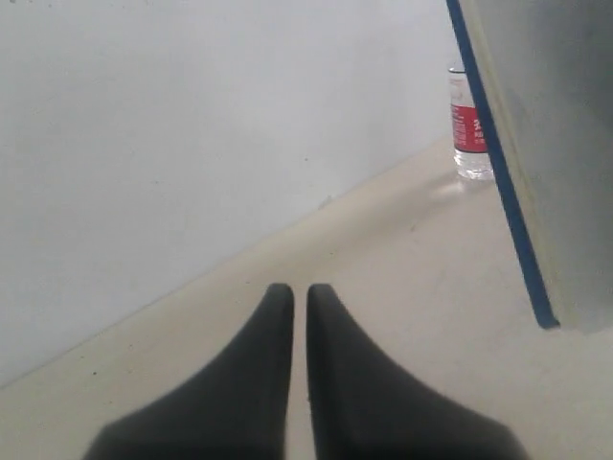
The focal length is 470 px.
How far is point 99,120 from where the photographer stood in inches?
15.04

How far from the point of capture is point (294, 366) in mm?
353

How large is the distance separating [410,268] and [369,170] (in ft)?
0.619

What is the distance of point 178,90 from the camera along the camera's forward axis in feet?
1.368

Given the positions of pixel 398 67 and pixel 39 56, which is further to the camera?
pixel 398 67

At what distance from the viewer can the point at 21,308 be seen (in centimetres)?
39.2

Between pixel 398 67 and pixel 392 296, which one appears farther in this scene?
pixel 398 67

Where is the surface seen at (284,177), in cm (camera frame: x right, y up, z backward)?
(-2.2, 3.4, -51.6)

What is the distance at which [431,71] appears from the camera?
1.918 feet

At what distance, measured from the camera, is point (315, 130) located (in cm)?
52.0

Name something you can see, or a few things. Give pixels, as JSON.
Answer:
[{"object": "blue binder", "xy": [500, 172]}, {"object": "water bottle", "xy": [469, 125]}]

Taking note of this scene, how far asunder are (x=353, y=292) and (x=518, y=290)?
13.1cm

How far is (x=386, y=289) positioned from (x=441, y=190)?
0.179 meters

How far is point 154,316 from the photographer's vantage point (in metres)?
0.447

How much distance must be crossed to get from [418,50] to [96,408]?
0.490m

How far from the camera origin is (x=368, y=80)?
1.764ft

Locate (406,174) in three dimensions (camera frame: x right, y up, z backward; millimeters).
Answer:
(127, 42, -588)
